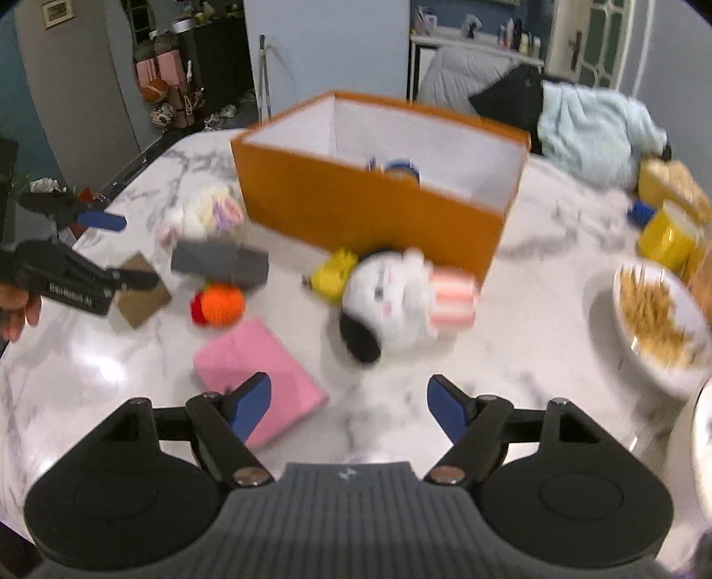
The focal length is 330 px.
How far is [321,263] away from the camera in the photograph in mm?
358

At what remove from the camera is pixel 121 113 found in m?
1.809

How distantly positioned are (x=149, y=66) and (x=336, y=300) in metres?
3.007

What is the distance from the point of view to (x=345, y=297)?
0.882 feet

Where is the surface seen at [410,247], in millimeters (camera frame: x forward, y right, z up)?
(294, 52, 47)

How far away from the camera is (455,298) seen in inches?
9.82

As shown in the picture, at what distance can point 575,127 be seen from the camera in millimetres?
490

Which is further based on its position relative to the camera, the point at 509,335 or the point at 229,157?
the point at 229,157

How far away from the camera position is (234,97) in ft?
9.066

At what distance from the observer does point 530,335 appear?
0.294m

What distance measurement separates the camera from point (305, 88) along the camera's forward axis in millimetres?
1659

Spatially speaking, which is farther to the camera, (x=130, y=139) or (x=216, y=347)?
(x=130, y=139)

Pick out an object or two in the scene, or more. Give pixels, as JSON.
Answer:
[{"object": "noodle bowl", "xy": [658, 321]}]

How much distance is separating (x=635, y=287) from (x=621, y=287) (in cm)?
3.7

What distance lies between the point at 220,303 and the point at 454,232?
0.684 ft

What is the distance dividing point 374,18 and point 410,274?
1.786 meters

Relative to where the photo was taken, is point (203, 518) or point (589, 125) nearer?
point (203, 518)

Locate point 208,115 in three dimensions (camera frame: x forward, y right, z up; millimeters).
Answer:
(2471, -1282, 1660)
